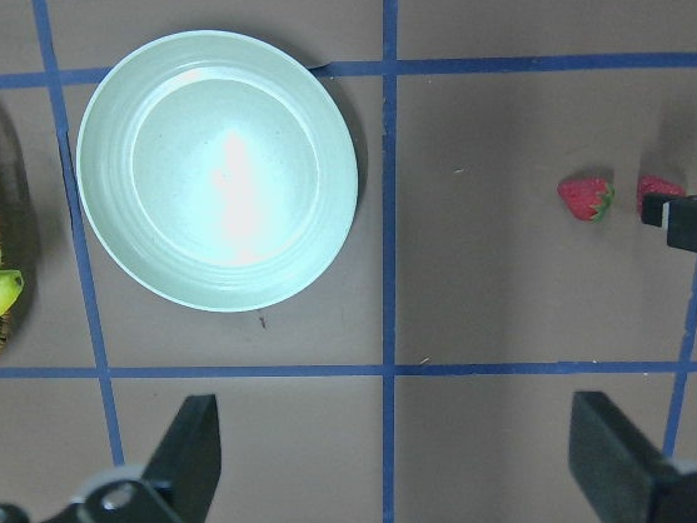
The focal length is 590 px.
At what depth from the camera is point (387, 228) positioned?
44.2cm

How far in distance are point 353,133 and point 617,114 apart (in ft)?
0.611

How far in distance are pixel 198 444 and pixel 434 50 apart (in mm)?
343

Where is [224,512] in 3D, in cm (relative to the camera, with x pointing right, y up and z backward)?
(-11.3, -23.0, -53.5)

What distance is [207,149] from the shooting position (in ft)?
1.379

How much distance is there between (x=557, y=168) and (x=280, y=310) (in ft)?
0.773

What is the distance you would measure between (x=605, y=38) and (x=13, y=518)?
1.387 ft

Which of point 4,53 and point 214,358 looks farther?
point 214,358

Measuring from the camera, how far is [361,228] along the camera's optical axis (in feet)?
1.451

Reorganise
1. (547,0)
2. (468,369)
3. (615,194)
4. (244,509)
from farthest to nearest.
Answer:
(244,509) > (468,369) > (615,194) > (547,0)

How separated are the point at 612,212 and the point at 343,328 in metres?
0.222

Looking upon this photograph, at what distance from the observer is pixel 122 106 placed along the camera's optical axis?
403mm

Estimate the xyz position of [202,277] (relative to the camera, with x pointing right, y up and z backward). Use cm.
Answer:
(-11.1, -1.2, -44.4)

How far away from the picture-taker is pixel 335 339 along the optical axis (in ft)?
1.555

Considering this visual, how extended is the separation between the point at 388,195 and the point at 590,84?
0.521ft

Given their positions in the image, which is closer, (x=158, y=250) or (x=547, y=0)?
(x=547, y=0)

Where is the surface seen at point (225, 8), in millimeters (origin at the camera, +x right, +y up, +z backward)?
(-83, 171, -395)

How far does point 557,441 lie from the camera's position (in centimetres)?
50.0

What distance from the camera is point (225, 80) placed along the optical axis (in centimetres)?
40.3

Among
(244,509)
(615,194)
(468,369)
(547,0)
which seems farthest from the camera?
(244,509)

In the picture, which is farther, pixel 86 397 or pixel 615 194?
pixel 86 397

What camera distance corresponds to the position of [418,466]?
51.2 centimetres

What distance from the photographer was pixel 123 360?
0.486 m
